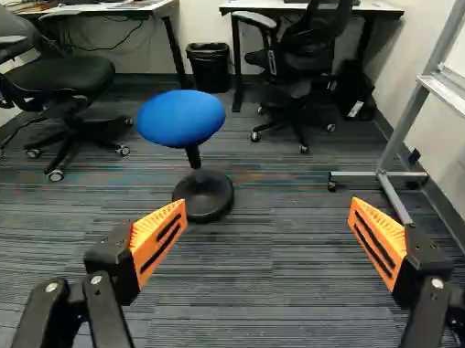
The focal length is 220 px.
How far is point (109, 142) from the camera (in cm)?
145.2
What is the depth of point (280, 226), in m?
1.103
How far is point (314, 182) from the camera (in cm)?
131.9
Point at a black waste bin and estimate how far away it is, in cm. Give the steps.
Pixel: (210, 67)
Edge pixels: (191, 68), (228, 67)
Size in pixels = √((228 − 191)² + (68 − 67)²) = 37 px
True size ≈ 34.5 cm
Distance from the camera = focal length × true size ÷ size in pixels = 220 × 34.5 ÷ 37 = 205.1 cm
